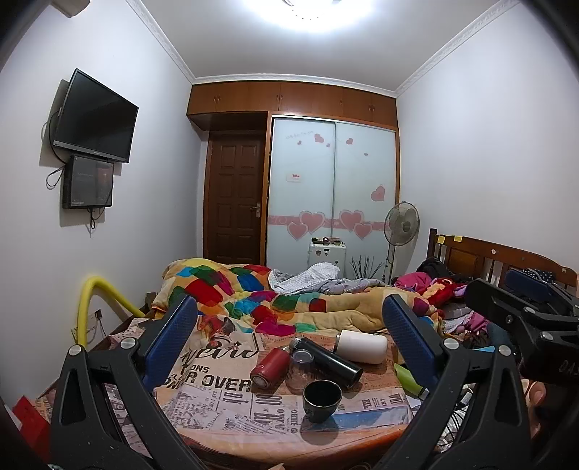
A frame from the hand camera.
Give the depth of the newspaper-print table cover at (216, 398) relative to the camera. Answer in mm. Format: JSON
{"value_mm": 376}
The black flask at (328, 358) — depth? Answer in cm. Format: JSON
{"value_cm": 46.8}
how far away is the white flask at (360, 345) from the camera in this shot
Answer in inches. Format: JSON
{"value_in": 19.6}
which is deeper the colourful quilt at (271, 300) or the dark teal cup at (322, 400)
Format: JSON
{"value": "colourful quilt"}
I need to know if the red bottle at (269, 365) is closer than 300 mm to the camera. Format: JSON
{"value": false}
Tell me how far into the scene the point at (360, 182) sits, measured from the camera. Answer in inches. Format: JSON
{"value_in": 93.2}
